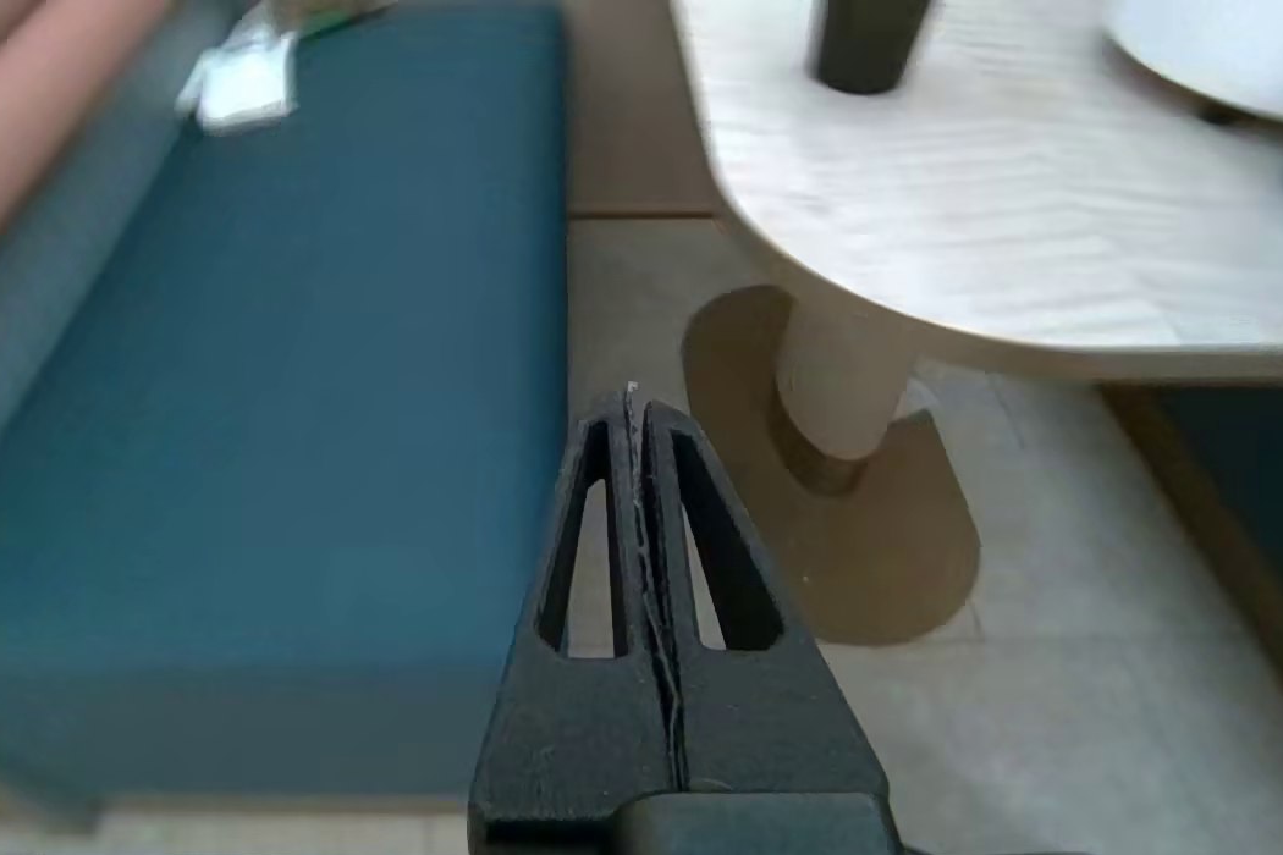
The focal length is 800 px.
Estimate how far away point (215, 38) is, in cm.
115.3
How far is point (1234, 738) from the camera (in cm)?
97.5
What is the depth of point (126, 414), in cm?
69.0
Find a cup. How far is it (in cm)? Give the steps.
Location: (864, 45)
Edges: (810, 47), (913, 47)
Span in the image = 913 − 810 = 103 px
Physical span ≈ 5.9 cm
Distance from the camera = focal length × physical span ÷ span in the image = 800 × 5.9 ÷ 103 = 45.8 cm
